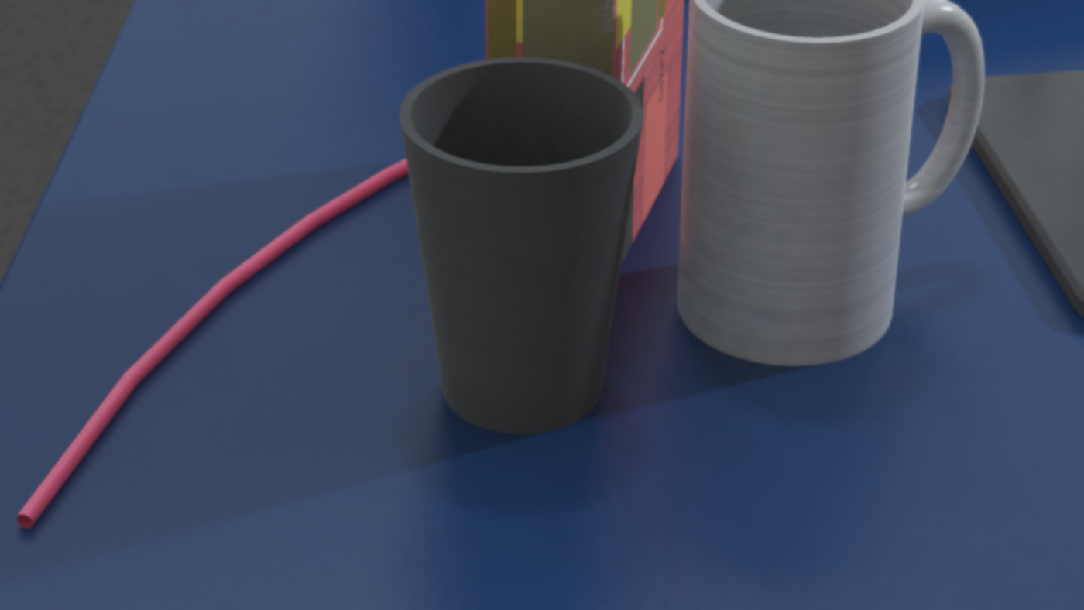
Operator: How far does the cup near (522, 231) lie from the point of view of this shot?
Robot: 613 millimeters
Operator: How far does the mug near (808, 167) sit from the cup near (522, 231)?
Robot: 93 millimeters
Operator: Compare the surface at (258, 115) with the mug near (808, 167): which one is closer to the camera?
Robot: the mug near (808, 167)
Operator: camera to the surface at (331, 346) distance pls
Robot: 698 millimeters
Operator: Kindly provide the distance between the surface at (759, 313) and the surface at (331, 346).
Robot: 131 millimeters
